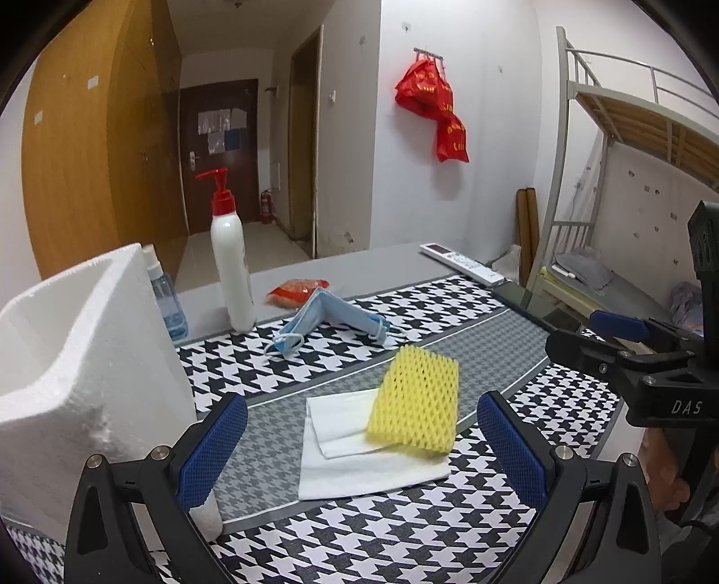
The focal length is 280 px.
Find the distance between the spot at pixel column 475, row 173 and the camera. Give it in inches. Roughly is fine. 61
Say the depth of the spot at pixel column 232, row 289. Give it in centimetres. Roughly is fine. 29
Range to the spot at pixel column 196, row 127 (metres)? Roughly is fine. 2.42
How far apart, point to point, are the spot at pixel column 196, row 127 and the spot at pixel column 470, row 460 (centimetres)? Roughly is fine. 395
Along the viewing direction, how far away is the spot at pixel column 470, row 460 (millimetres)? 197
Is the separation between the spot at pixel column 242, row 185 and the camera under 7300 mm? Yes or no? yes
